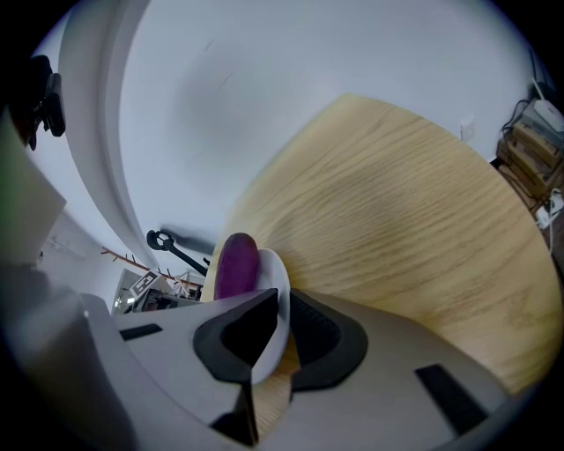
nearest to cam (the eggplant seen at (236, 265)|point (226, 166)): the eggplant seen at (236, 265)
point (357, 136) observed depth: 13 cm
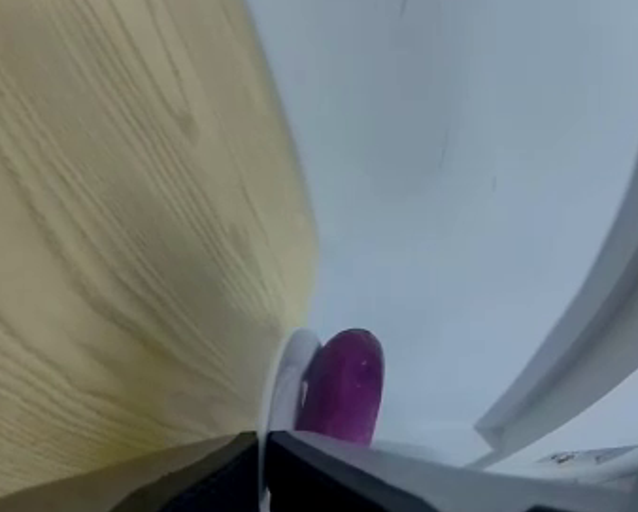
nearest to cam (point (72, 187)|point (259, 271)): point (72, 187)
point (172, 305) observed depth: 17 cm
